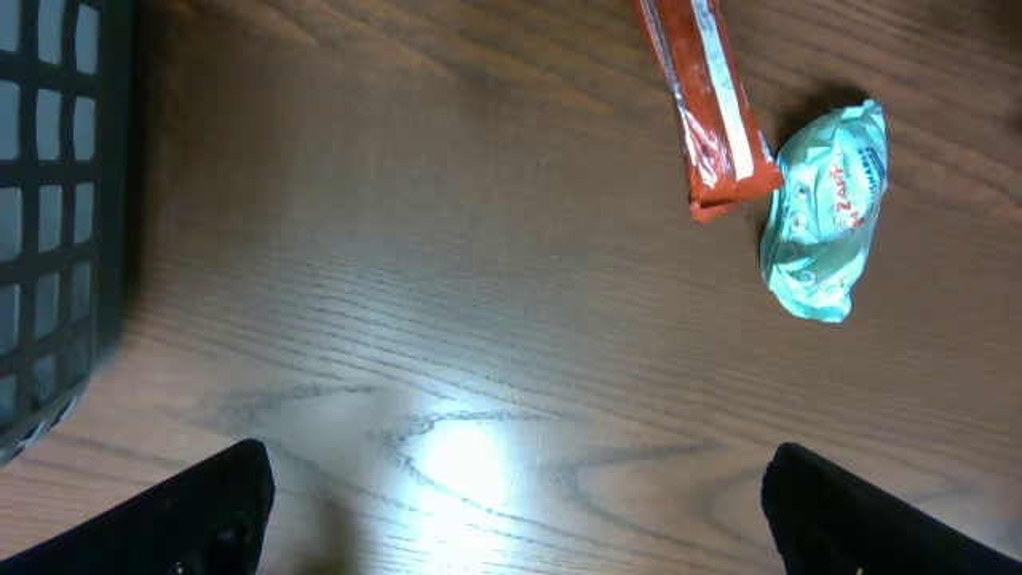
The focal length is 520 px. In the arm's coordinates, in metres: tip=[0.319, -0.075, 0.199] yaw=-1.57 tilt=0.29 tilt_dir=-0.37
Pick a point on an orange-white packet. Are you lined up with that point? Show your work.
Orange-white packet: pixel (732, 168)
Going straight down, the gripper lands at: (473, 279)
Offset right in the image ≈ 0.136 m
Offset up in the image ≈ 0.064 m
Image right, in the arm's axes = (cos(yaw), sin(yaw)) = (cos(-1.57), sin(-1.57)) = (0.001, -1.000)
Image up, in the arm's axes = (-sin(yaw), cos(yaw)) = (1.000, 0.001)
Move = offset right * image right + offset up * image up = 0.136 * (0.001, -1.000) + 0.064 * (1.000, 0.001) = (0.064, -0.136) m
New position = tip + move = (0.319, -0.075) + (0.064, -0.136) = (0.383, -0.211) m
Length of the move = sqrt(0.064^2 + (-0.136)^2) = 0.150 m
Lined up (within 0.02 m)? 0.150 >= 0.02, so no
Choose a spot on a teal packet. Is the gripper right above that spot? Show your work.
Teal packet: pixel (824, 210)
Going straight down, the gripper lands at: (473, 279)
Offset right in the image ≈ 0.186 m
Offset up in the image ≈ 0.043 m
Image right, in the arm's axes = (cos(yaw), sin(yaw)) = (cos(-1.57), sin(-1.57)) = (0.001, -1.000)
Image up, in the arm's axes = (-sin(yaw), cos(yaw)) = (1.000, 0.001)
Move = offset right * image right + offset up * image up = 0.186 * (0.001, -1.000) + 0.043 * (1.000, 0.001) = (0.043, -0.186) m
New position = tip + move = (0.319, -0.075) + (0.043, -0.186) = (0.362, -0.261) m
Length of the move = sqrt(0.043^2 + (-0.186)^2) = 0.191 m
Lined up (within 0.02 m)? 0.191 >= 0.02, so no
